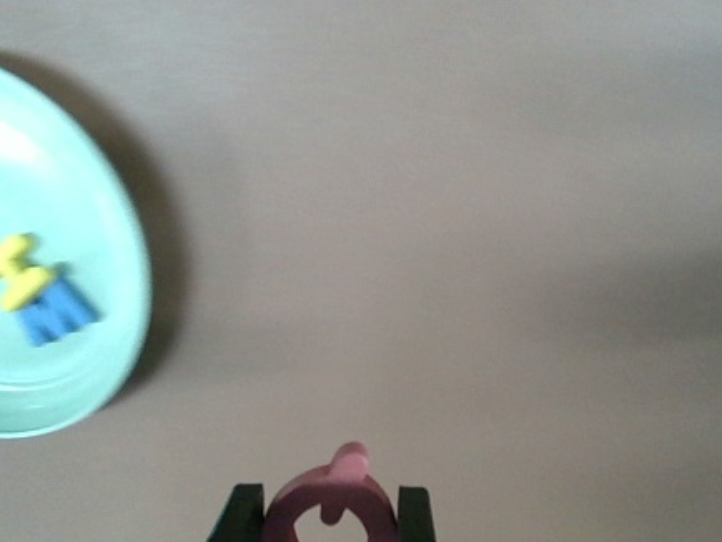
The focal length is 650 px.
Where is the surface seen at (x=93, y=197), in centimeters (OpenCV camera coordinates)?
(-13.1, -3.6, 31.9)

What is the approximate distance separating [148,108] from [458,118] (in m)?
0.145

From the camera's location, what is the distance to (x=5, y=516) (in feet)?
1.309

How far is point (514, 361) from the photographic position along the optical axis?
32.6 cm

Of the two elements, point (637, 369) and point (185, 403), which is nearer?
point (637, 369)

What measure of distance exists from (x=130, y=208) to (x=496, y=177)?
180mm

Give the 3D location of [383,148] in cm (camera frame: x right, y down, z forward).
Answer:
(1.0, -5.6, 30.1)

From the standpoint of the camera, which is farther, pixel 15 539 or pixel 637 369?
pixel 15 539

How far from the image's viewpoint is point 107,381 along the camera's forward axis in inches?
12.96

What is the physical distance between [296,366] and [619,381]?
6.55 inches

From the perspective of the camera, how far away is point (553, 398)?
330mm

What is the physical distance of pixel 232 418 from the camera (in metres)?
0.356

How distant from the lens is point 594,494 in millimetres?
345

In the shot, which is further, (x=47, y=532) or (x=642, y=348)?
(x=47, y=532)

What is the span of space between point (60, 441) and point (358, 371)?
0.186m

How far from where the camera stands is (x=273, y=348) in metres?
0.339

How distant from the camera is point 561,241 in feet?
0.998

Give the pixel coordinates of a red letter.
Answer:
(328,534)
